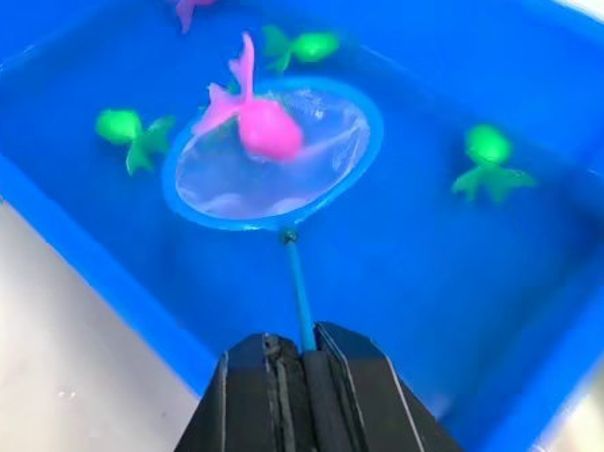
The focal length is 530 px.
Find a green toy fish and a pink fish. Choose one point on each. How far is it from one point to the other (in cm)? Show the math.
Green toy fish: pixel (488, 149), depth: about 23.2 cm
Pink fish: pixel (269, 132), depth: about 19.3 cm
Offset across the image: about 9.7 cm
Depth offset = 23.2 - 19.3 = 3.9 cm
Distance = sqrt(offset across the image^2 + depth offset^2) = sqrt(9.7^2 + 3.9^2) = 10.5 cm
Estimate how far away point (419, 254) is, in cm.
22.0
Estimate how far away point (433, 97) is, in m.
0.255
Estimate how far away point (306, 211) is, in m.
0.183
